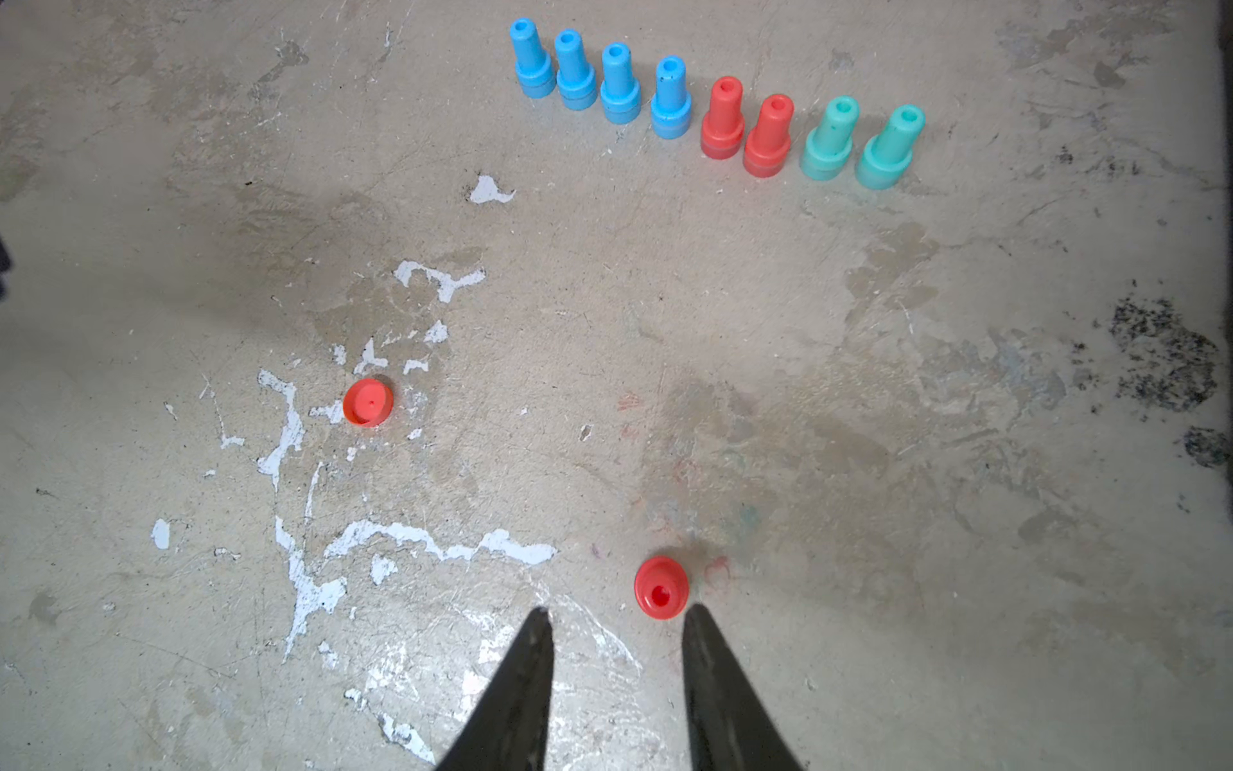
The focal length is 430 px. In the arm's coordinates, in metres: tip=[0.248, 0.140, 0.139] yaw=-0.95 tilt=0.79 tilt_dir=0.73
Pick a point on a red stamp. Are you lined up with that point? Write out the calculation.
Red stamp: pixel (661, 588)
Going straight down, the gripper lands at: (641, 585)
Offset right in the image ≈ 0.008 m
Offset up in the image ≈ -0.001 m
Image right, in the arm's axes = (cos(yaw), sin(yaw)) = (cos(-0.95), sin(-0.95)) = (0.582, -0.813)
Image up, in the arm's axes = (-sin(yaw), cos(yaw)) = (0.813, 0.582)
Move = offset right × image right + offset up × image up = 0.008 × (0.582, -0.813) + (-0.001) × (0.813, 0.582) = (0.004, -0.007) m
Target = tip + move = (0.248, 0.140) + (0.004, -0.007) = (0.252, 0.133) m
Distance to move = √(0.004² + (-0.007)²) = 0.008 m
Lined up (within 0.02 m)? 0.008 < 0.02, so yes
